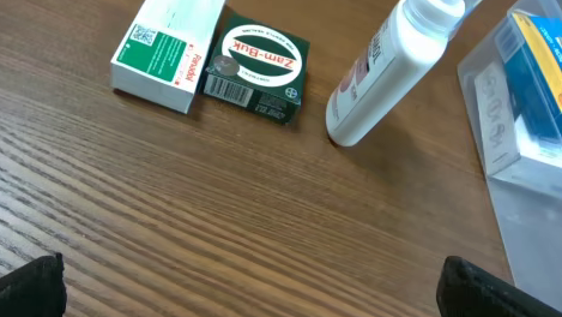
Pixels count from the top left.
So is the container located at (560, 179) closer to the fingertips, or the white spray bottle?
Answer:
When the container located at (560, 179) and the white spray bottle are compared by distance to the fingertips, the closer is the white spray bottle.
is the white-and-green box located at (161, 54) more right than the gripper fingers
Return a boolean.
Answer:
false
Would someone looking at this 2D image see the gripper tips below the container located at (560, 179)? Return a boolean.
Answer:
True.
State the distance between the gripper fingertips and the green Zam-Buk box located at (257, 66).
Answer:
The green Zam-Buk box located at (257, 66) lies roughly 0.181 metres from the fingertips.
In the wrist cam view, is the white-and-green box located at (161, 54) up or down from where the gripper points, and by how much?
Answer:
In the wrist view, the vertical jog that puts the tool tip in line with the white-and-green box located at (161, 54) is 0.014 metres up.
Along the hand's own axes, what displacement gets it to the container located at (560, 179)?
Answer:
In the end effector's frame, the offset from the fingertips to the container located at (560, 179) is 0.189 metres right, 0.054 metres down and 0.131 metres forward.
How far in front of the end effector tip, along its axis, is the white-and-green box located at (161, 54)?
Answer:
Ignoring sideways offset, the white-and-green box located at (161, 54) is ahead of the fingertips along the approach axis by 0.163 metres.
